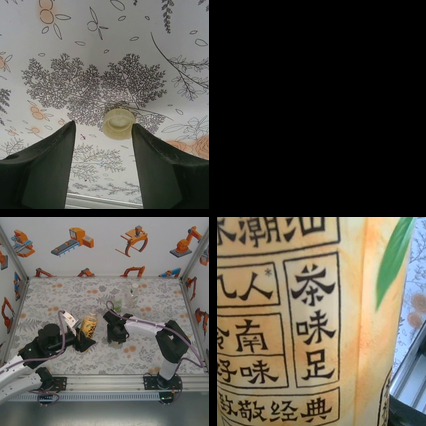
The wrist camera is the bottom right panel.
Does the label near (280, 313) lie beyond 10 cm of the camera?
no
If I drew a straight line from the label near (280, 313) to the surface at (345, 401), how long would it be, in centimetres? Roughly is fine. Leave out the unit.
3
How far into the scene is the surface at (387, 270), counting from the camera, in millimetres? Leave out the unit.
72
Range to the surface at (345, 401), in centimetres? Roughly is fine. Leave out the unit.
8
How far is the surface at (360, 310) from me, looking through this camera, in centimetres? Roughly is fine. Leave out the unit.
7
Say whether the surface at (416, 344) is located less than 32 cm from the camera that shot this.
no
